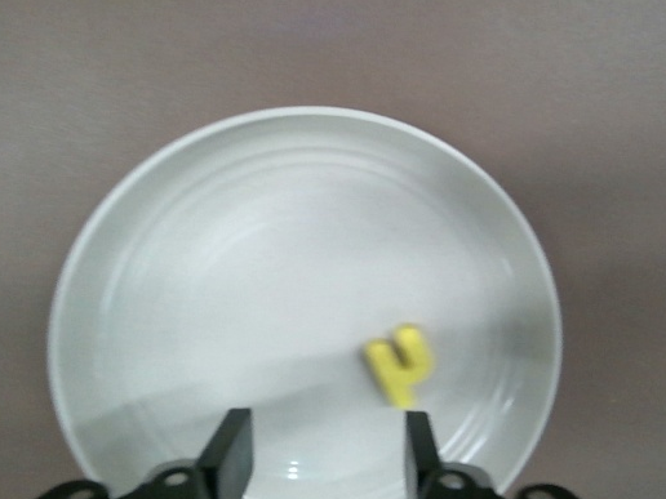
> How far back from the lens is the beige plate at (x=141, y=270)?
Roughly 200 millimetres from the viewpoint.
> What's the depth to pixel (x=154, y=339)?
207 millimetres.
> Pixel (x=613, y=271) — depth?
It's about 217 millimetres away.
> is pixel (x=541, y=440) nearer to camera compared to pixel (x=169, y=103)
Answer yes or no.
no
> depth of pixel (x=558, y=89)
I'd say 203 millimetres.
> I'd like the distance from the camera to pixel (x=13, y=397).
219 millimetres, roughly.
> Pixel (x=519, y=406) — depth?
About 208 millimetres from the camera.
